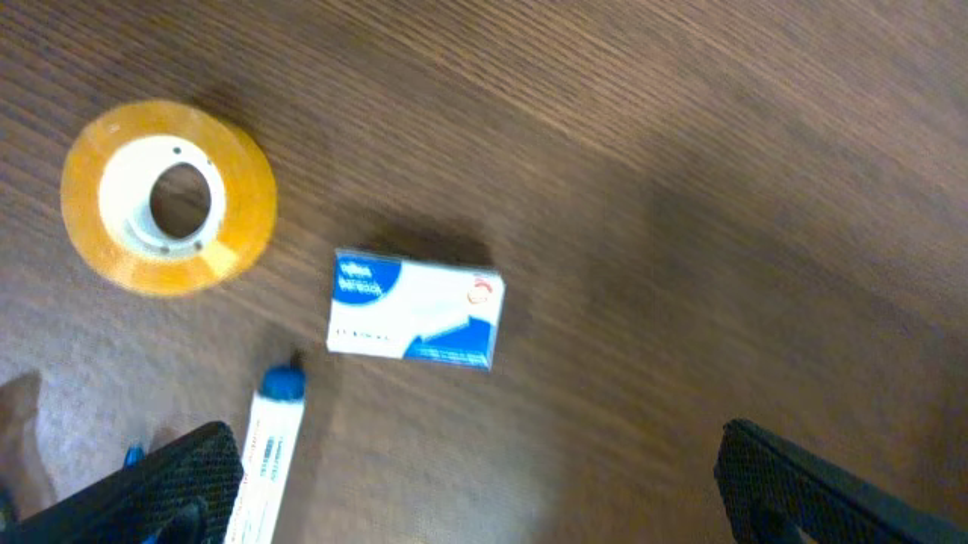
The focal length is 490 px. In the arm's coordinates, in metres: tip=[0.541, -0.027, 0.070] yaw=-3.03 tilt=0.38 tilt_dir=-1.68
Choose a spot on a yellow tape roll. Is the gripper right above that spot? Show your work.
Yellow tape roll: pixel (156, 135)
Going straight down, the gripper lands at: (464, 364)
Error right in the image ~ -0.089 m
Error up in the image ~ 0.068 m
Image right, in the arm's axes = (cos(yaw), sin(yaw)) = (cos(-3.03), sin(-3.03)) = (-0.994, -0.111)
Image up, in the arm's axes = (-sin(yaw), cos(yaw)) = (0.111, -0.994)
Move = error right * image right + error up * image up = -0.089 * (-0.994, -0.111) + 0.068 * (0.111, -0.994) = (0.096, -0.058) m
Goal = tip + move = (0.541, -0.027) + (0.096, -0.058) = (0.637, -0.085) m
Length of the move = sqrt(0.096**2 + (-0.058)**2) = 0.112 m
Lined up (within 0.02 m)? 0.112 >= 0.02, so no
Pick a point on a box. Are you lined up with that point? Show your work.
Box: pixel (415, 310)
Going straight down, the gripper lands at: (464, 364)
Error right in the image ~ -0.015 m
Error up in the image ~ 0.017 m
Image right, in the arm's axes = (cos(yaw), sin(yaw)) = (cos(-3.03), sin(-3.03)) = (-0.994, -0.111)
Image up, in the arm's axes = (-sin(yaw), cos(yaw)) = (0.111, -0.994)
Move = error right * image right + error up * image up = -0.015 * (-0.994, -0.111) + 0.017 * (0.111, -0.994) = (0.017, -0.015) m
Goal = tip + move = (0.541, -0.027) + (0.017, -0.015) = (0.558, -0.042) m
Length of the move = sqrt(0.017**2 + (-0.015)**2) = 0.023 m
Lined up (within 0.02 m)? 0.023 >= 0.02, so no
